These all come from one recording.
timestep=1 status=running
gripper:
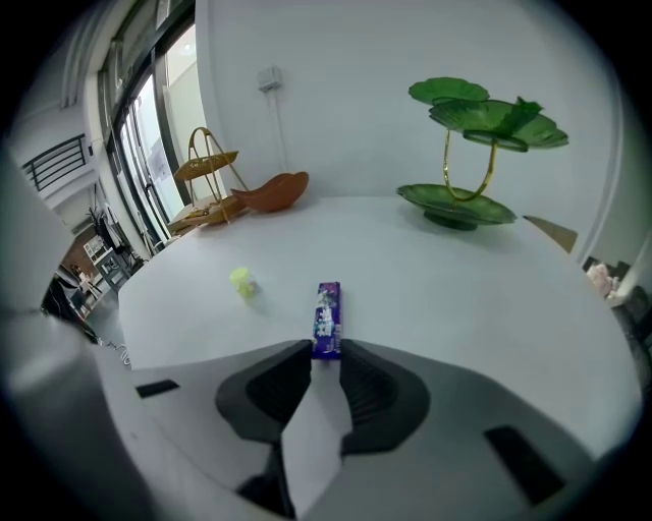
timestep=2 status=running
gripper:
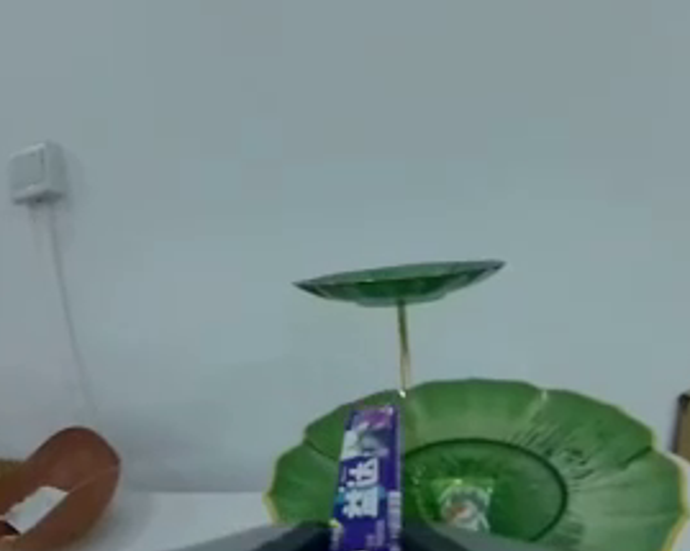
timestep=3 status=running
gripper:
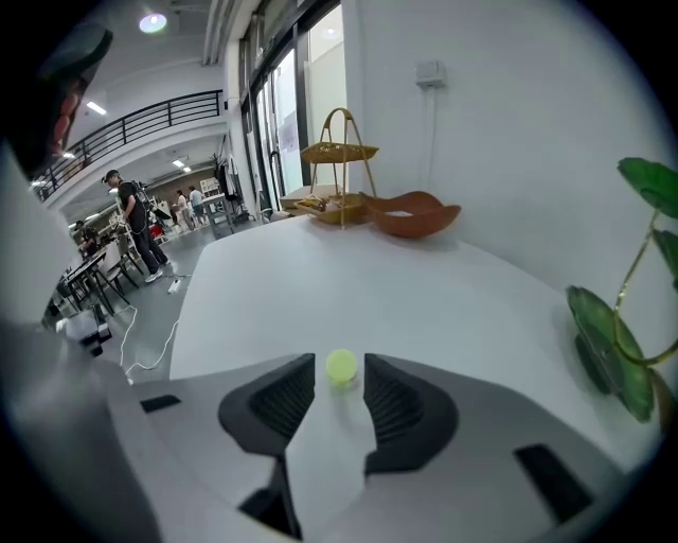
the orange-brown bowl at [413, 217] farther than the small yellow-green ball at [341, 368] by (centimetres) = 17.0
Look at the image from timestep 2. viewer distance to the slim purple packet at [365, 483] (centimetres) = 11.0
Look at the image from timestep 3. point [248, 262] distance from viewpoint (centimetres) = 30.8
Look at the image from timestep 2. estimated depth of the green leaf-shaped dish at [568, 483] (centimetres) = 16.4
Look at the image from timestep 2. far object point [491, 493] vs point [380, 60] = point [380, 60]
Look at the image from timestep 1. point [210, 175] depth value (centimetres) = 91.8
